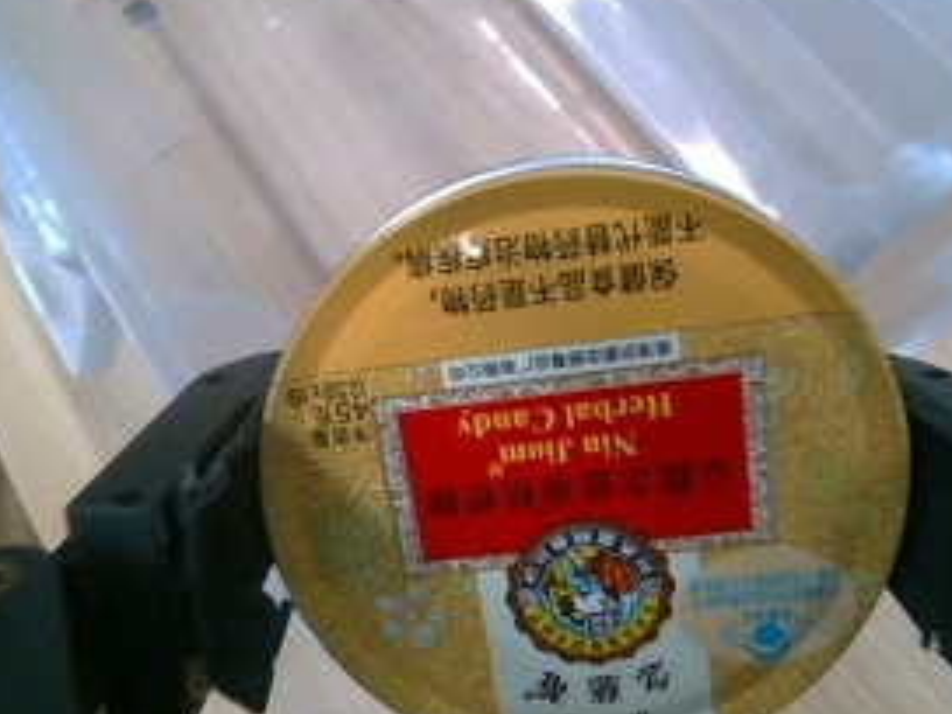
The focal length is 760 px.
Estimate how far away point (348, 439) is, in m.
0.071
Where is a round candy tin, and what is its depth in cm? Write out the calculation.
Location: (586, 435)
Edge pixels: (264, 458), (904, 458)
Size in pixels = 904 − 264 = 640 px
Physical size ≈ 5.9 cm
Depth = focal length × physical size / size in pixels = 760 × 5.9 / 640 = 7.0 cm
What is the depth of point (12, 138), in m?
0.179
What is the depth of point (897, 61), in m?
0.276
